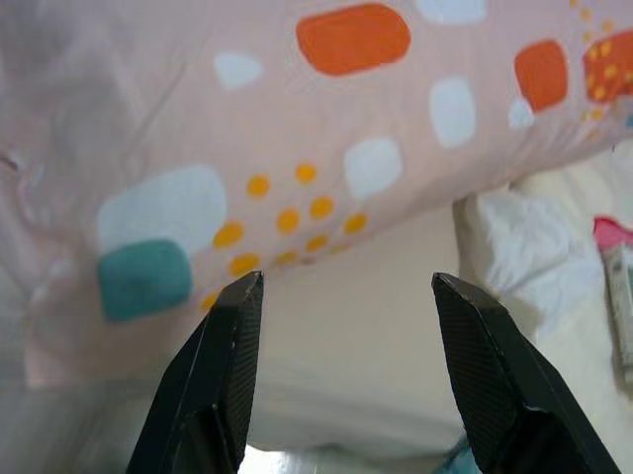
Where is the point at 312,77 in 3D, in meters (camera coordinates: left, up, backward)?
(0.008, 0.091, -0.226)

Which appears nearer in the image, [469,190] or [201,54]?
[201,54]

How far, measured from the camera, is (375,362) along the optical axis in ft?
1.008

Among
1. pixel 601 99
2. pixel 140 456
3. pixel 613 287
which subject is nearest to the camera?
pixel 140 456

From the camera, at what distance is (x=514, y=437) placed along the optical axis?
6.9 centimetres

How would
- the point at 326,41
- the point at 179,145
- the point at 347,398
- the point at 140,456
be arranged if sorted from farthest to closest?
the point at 347,398, the point at 326,41, the point at 179,145, the point at 140,456

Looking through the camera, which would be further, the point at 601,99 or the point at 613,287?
the point at 613,287

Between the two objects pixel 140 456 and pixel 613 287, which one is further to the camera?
pixel 613 287

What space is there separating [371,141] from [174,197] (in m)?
0.117

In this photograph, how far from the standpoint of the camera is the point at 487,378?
0.257 feet

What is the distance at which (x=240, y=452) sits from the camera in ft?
0.258

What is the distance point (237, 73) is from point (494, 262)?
24.8 cm

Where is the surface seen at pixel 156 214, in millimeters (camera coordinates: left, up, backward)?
(88, 9, -200)

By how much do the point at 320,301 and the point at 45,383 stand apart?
0.186m

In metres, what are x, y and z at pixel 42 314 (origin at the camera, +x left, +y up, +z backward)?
(0.160, -0.046, -0.215)

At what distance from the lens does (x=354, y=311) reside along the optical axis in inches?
12.48

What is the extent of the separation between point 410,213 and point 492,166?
0.072 meters

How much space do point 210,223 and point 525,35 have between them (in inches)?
10.40

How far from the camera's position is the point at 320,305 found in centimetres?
31.1

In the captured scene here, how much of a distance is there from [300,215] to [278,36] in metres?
0.107

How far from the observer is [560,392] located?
0.224 feet

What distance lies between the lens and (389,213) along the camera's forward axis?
0.258 metres

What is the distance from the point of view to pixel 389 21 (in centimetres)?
25.1
